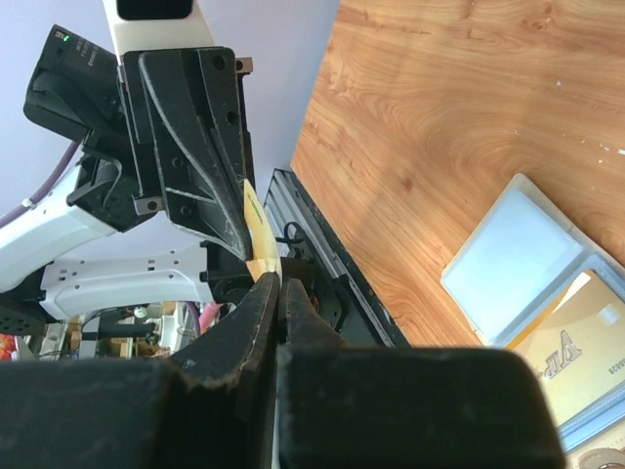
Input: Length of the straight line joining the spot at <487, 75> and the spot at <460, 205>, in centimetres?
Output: I'd say 10.6 centimetres.
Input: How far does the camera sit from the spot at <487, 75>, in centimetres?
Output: I'd estimate 33.9 centimetres.
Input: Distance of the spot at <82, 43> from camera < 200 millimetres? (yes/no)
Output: No.
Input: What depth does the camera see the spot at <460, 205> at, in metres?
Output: Looks like 0.348 metres.
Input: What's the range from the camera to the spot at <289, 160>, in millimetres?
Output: That's 809 millimetres.
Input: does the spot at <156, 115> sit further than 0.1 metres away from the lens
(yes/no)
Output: Yes.
